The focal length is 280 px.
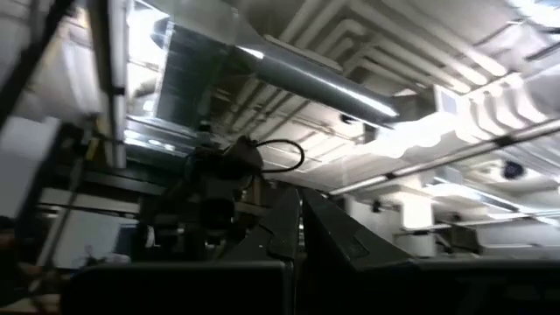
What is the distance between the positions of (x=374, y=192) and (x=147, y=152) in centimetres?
380.5

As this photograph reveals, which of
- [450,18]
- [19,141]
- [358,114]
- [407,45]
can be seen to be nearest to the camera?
[450,18]

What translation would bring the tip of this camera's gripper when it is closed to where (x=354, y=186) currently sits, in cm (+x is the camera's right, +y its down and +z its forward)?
(122.9, 48.2, 448.7)

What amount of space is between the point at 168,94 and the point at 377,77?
2117 millimetres

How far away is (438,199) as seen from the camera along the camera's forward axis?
15.727 feet

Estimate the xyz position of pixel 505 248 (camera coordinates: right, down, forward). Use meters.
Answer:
(3.632, 1.475, 4.492)

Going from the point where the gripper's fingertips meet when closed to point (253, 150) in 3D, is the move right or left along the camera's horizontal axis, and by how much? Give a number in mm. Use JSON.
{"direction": "left", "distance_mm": 53}

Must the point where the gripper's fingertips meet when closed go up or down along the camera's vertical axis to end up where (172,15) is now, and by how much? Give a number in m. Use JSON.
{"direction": "up", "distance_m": 1.020}

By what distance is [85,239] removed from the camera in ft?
13.087

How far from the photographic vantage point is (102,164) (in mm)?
4455

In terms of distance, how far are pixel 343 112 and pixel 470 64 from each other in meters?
1.181

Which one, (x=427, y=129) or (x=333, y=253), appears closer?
(x=333, y=253)

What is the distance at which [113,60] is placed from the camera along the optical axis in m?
2.326

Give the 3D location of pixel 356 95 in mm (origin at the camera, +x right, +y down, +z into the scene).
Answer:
(705, -539, 2553)

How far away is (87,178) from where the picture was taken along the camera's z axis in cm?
428.5

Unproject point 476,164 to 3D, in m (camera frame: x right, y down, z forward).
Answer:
(2.674, 0.124, 3.798)

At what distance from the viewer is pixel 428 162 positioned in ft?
11.261

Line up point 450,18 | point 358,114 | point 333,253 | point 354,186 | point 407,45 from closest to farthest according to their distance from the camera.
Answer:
1. point 333,253
2. point 450,18
3. point 407,45
4. point 358,114
5. point 354,186

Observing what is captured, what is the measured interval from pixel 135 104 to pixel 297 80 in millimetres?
2230

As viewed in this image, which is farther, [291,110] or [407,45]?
[291,110]

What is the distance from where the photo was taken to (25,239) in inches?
120.31

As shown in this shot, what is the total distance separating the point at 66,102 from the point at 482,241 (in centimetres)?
648.8

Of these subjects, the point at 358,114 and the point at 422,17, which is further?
the point at 358,114

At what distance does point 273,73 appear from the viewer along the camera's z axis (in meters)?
2.286

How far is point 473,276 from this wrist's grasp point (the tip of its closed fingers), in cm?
7.5

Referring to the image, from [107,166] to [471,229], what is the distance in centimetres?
610.5

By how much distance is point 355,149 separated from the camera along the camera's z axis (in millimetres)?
3985
